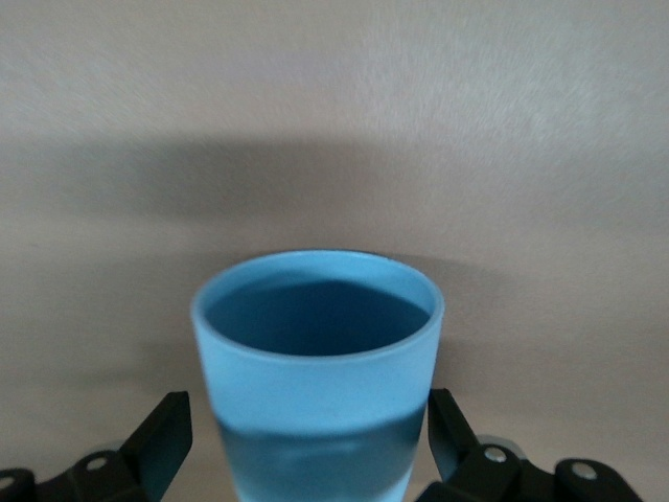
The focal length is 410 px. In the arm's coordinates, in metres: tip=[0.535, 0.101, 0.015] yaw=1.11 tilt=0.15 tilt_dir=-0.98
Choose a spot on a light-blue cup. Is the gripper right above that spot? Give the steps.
Light-blue cup: pixel (319, 340)
Where the gripper would land: (310, 399)
Offset right in the image ≈ 0.002 m
Offset up in the image ≈ 0.020 m
Image right, in the arm's axes = (cos(yaw), sin(yaw)) = (cos(1.11), sin(1.11)) = (0.445, 0.896)
Image up, in the arm's axes = (-sin(yaw), cos(yaw)) = (-0.896, 0.445)
Move = offset right * image right + offset up * image up = 0.002 * (0.445, 0.896) + 0.020 * (-0.896, 0.445) = (-0.017, 0.011) m
Target = tip + move = (0.535, 0.101) + (-0.017, 0.011) = (0.518, 0.112) m
Distance to move = sqrt((-0.017)^2 + 0.011^2) = 0.02025 m
Lined up (within 0.02 m)? 0.02025 >= 0.02, so no
